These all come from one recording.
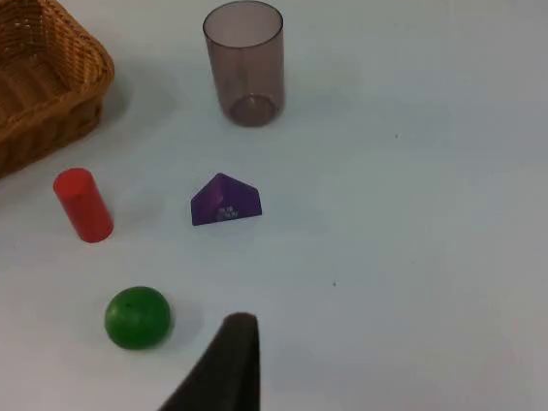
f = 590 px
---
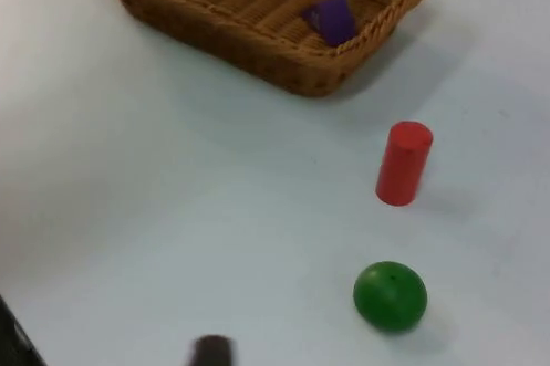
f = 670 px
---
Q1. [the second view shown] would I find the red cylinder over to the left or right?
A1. right

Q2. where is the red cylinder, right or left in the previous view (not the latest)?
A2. left

